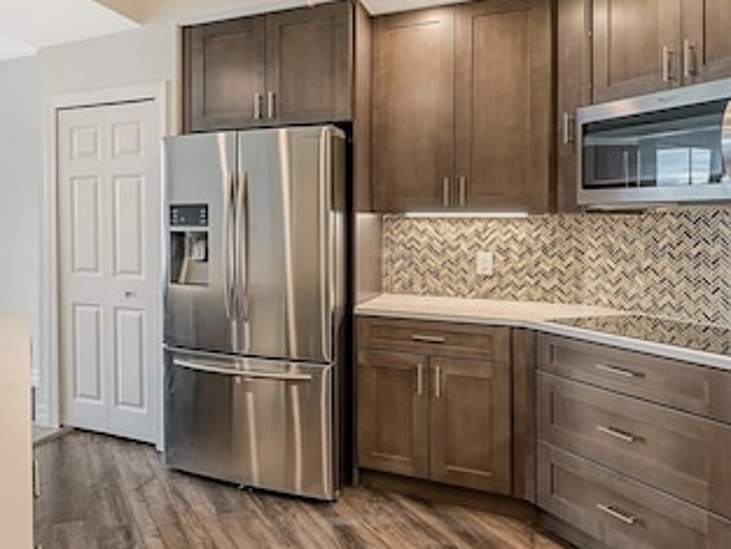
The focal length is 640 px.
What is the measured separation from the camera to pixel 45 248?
3601mm

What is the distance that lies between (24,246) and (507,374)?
325cm

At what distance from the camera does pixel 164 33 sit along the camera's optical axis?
3.32 meters

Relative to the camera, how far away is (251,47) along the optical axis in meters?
3.23

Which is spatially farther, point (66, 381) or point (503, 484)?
point (66, 381)

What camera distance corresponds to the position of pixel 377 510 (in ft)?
10.0

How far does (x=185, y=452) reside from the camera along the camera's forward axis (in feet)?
10.4

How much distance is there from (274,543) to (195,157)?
69.8 inches

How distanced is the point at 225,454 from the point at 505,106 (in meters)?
2.14

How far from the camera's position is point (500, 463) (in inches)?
121

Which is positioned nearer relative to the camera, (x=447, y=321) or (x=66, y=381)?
(x=447, y=321)

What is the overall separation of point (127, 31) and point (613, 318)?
2.86m

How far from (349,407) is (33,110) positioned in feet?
9.64

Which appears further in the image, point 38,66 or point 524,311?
point 38,66

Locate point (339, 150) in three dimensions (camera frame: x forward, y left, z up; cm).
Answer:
(308, 14, 60)

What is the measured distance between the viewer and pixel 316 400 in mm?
3027

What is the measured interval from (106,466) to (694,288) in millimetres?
2873

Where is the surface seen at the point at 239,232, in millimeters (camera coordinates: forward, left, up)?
(2977, 611, 200)

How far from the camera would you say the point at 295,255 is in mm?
2948

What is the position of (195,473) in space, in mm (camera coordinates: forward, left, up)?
(3173, 871, -999)

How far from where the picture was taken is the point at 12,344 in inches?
69.9
